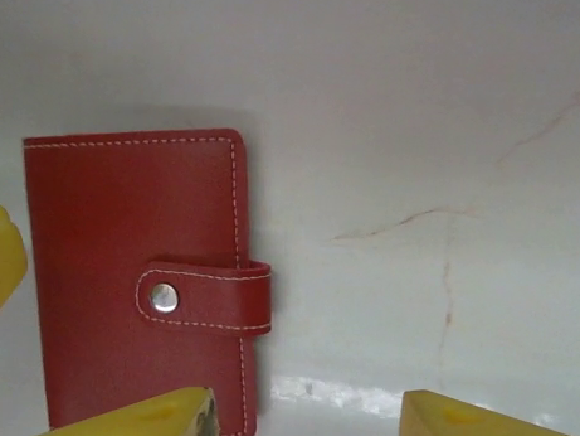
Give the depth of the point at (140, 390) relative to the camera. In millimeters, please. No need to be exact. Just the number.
166
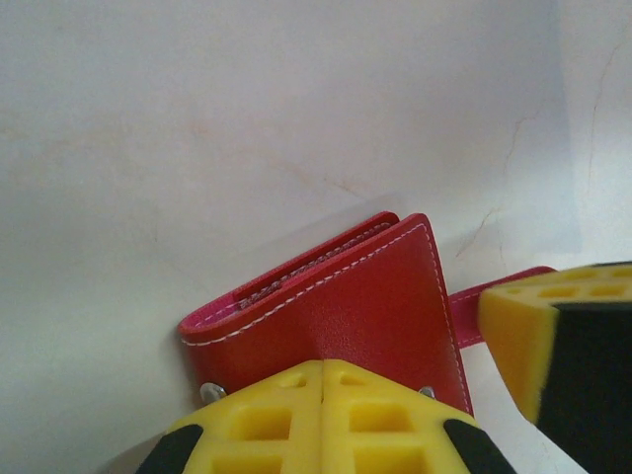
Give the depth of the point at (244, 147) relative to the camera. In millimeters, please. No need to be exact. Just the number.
95
